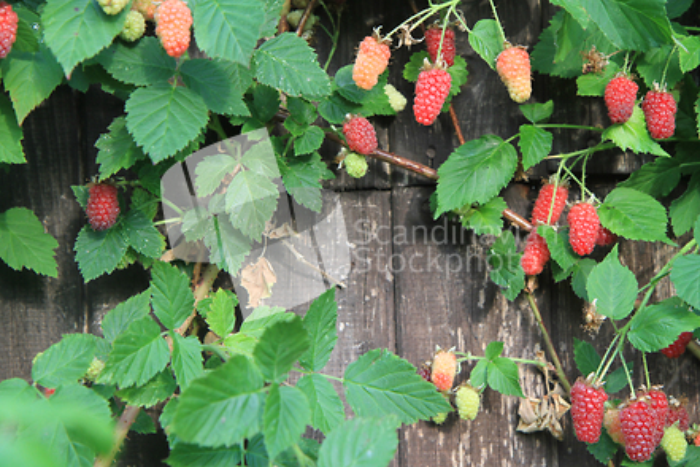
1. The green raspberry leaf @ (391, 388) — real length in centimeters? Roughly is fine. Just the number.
5
